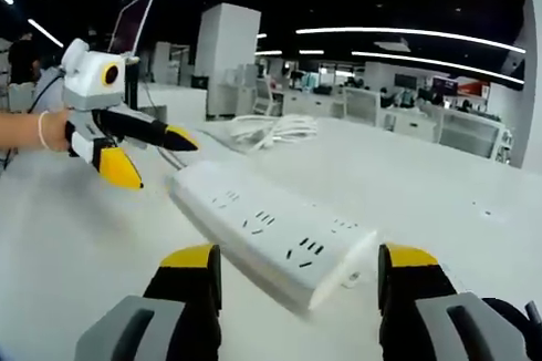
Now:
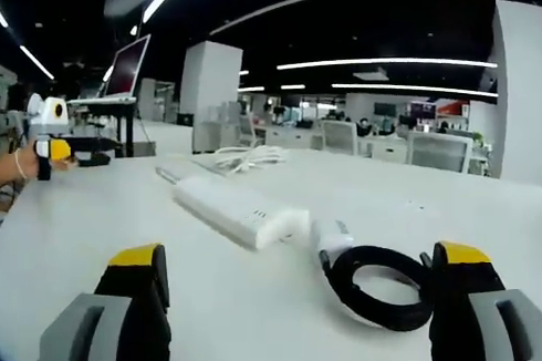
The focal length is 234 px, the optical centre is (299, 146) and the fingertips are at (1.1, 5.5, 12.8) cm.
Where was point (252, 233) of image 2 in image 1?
[306, 287]
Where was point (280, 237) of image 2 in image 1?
[342, 281]
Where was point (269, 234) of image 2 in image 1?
[331, 286]
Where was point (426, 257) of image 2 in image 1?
[536, 308]
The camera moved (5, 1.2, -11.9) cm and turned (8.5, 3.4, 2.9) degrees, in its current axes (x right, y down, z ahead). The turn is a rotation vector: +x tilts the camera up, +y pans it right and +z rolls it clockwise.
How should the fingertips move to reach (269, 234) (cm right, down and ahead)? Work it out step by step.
In image 1: (331, 286)
Lens distortion: too large to triangulate
Depth by eye: about 23.5 cm
Right of the camera: about -3.2 cm
Down from the camera: about 9.3 cm
From the fingertips = (right, down, depth) - fingertips = (-3.2, 9.3, 23.5) - (1.1, 5.5, 12.8) = (-4.3, 3.8, 10.7) cm
Between the fingers? no
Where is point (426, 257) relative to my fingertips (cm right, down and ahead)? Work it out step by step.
In image 1: (536, 308)
Lens distortion: too large to triangulate
Depth by eye: about 17.9 cm
Right of the camera: about 11.9 cm
Down from the camera: about 10.4 cm
From the fingertips = (right, down, depth) - fingertips = (11.9, 10.4, 17.9) - (1.1, 5.5, 12.8) = (10.8, 4.9, 5.1) cm
Between the fingers? no
